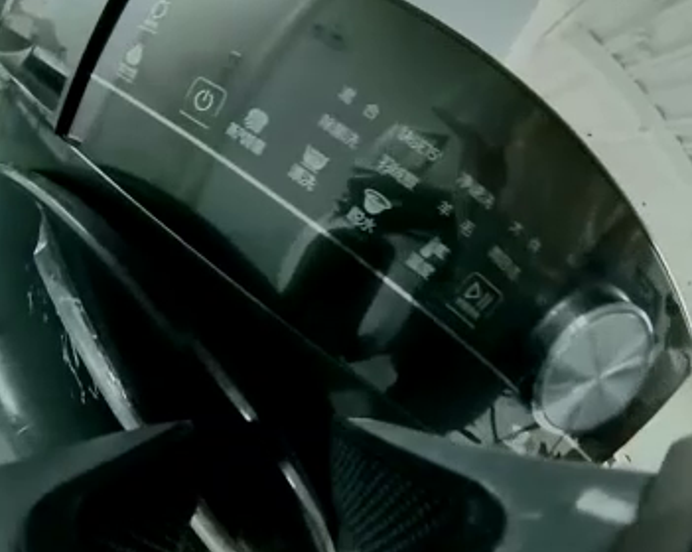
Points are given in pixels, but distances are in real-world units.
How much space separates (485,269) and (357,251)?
1.93 inches

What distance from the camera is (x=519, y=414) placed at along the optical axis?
13.3cm

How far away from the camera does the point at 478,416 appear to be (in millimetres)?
134

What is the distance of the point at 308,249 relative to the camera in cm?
11.6

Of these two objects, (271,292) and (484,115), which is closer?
(484,115)

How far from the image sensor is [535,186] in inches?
4.12

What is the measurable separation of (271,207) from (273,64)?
0.186 feet

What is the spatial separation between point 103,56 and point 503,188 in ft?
0.629

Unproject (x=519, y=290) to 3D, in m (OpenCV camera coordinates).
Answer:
(0.068, 0.006, 0.115)

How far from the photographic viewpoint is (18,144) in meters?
0.115

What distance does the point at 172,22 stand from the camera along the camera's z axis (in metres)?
0.092

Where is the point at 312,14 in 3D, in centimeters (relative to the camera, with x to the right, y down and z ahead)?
(-0.7, -9.8, 9.1)

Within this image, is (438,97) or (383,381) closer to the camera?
(438,97)

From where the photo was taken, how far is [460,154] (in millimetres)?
104

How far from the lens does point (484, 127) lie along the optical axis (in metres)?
0.100

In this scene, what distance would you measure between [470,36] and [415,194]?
0.205 ft

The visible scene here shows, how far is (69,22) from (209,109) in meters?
0.123

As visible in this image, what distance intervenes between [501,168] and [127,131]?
161 millimetres

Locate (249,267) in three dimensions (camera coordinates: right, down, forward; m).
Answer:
(-0.040, -0.004, 0.121)

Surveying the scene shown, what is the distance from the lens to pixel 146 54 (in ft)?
0.315

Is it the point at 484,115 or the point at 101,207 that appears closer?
the point at 484,115
